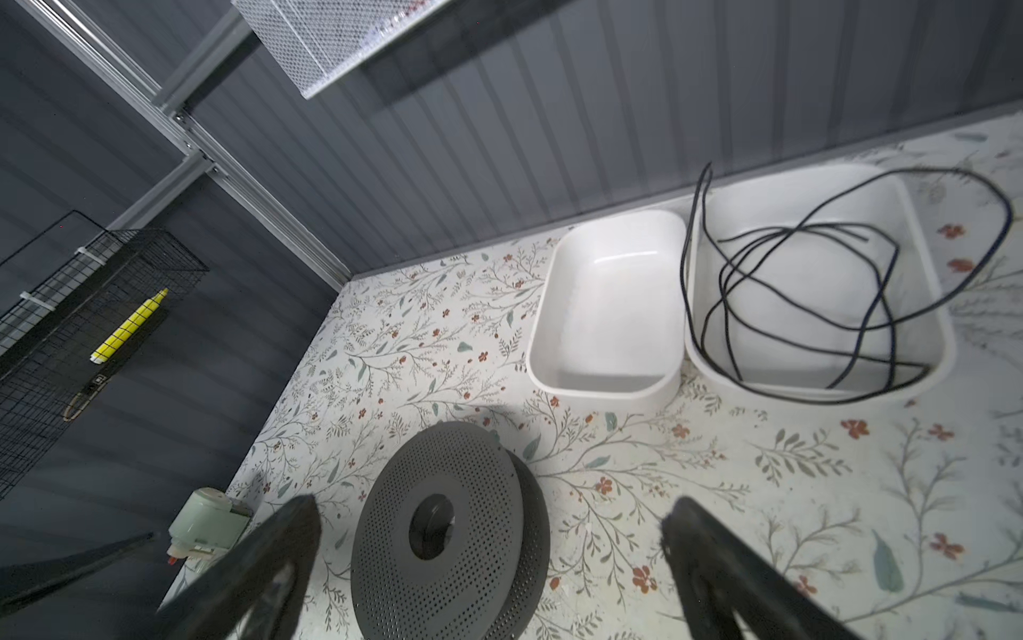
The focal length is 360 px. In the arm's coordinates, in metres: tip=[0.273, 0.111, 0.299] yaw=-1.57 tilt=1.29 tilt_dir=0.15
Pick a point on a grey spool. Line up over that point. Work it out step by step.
Grey spool: at (445, 476)
Spot straight below the gripper: (664, 629)
Error right in the picture ≈ -0.171 m
Error up in the picture ≈ 0.121 m
Picture right, in the arm's axes = (cos(yaw), sin(yaw)) = (cos(-1.57), sin(-1.57)) = (0.001, -1.000)
Picture up, in the arm's axes = (-sin(yaw), cos(yaw)) = (1.000, 0.001)
Move = error right × picture right + error up × picture up = -0.171 × (0.001, -1.000) + 0.121 × (1.000, 0.001) = (0.121, 0.171) m
New position = tip + move = (0.273, 0.111) + (0.121, 0.171) = (0.394, 0.282) m
Length of the move = √(0.121² + 0.171²) = 0.209 m
Lined up to begin with (within 0.02 m)? 0.209 ≥ 0.02, so no
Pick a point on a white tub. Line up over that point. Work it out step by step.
White tub: at (605, 354)
Spot straight below the gripper: (664, 629)
Error right in the picture ≈ 0.013 m, ignoring height (the point only appears left of the landing spot because of the viewpoint)
Error up in the picture ≈ 0.242 m
Picture right, in the arm's axes = (cos(yaw), sin(yaw)) = (cos(-1.57), sin(-1.57)) = (0.001, -1.000)
Picture up, in the arm's axes = (-sin(yaw), cos(yaw)) = (1.000, 0.001)
Move = error right × picture right + error up × picture up = 0.013 × (0.001, -1.000) + 0.242 × (1.000, 0.001) = (0.242, -0.013) m
New position = tip + move = (0.273, 0.111) + (0.242, -0.013) = (0.515, 0.098) m
Length of the move = √(0.242² + (-0.013)²) = 0.242 m
Lined up to begin with (within 0.02 m)? 0.242 ≥ 0.02, so no
